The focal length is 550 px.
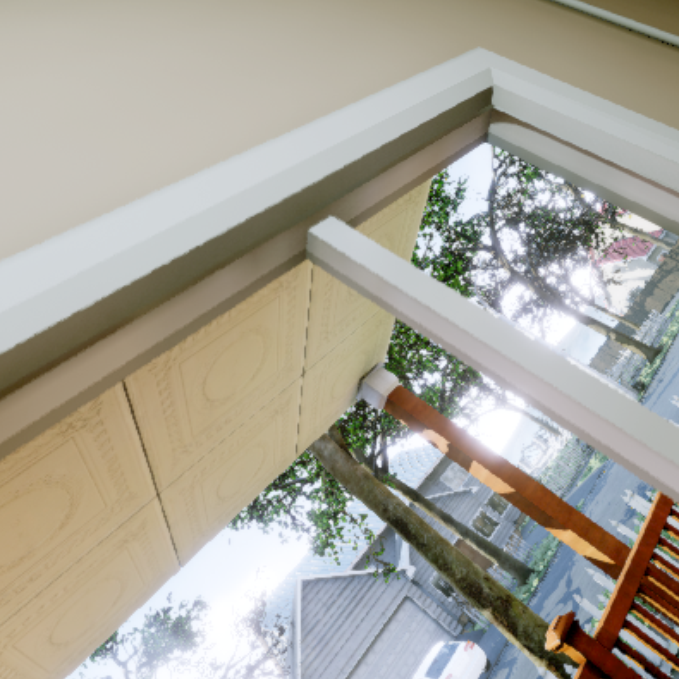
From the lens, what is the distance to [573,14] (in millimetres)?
1371

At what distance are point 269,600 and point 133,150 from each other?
1439 inches

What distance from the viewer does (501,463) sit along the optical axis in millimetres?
3756

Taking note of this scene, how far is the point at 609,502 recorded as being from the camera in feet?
49.3

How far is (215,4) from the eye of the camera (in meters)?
1.14

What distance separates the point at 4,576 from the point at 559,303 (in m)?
28.7

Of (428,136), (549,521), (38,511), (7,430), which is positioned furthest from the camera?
(549,521)

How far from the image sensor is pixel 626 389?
23189 mm

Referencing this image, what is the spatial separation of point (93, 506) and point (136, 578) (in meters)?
0.92

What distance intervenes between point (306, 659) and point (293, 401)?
20.7 m

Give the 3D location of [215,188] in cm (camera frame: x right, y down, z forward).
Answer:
(-15, -19, 70)

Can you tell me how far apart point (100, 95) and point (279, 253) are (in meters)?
0.39

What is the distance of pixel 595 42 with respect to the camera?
126 cm

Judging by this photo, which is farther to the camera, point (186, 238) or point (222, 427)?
point (222, 427)

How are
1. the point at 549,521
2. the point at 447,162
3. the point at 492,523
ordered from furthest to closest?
the point at 492,523 → the point at 549,521 → the point at 447,162

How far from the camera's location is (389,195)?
2.90ft

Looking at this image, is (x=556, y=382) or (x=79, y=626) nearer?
(x=556, y=382)

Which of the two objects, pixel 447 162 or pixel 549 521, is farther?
pixel 549 521

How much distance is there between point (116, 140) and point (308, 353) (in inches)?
91.9

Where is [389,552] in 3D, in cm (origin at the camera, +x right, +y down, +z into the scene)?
(291, 1220, 3144)

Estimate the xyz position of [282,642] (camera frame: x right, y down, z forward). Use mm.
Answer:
(-3082, 16768, 30688)

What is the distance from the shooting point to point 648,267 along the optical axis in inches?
1847

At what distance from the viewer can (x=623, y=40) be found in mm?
1285
